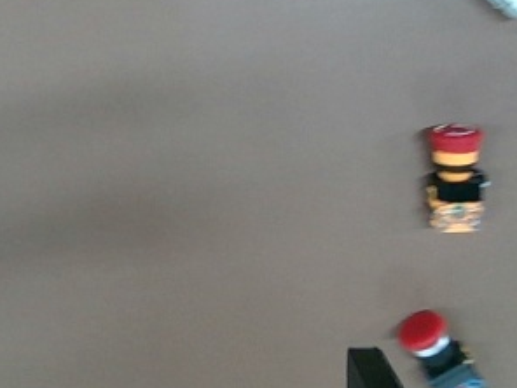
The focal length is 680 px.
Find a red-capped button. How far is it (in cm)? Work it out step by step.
Pixel: (420, 332)
Edge pixels: (405, 347), (437, 315)
Size in pixels = √((437 - 405)² + (347 - 315)²) = 45 px
Actual size ≈ 3.5 cm
Distance from the camera = focal length × actual size / size in pixels = 680 × 3.5 / 45 = 52.9 cm
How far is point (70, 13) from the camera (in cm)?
52.0
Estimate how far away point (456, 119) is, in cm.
51.5
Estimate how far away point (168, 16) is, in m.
0.515
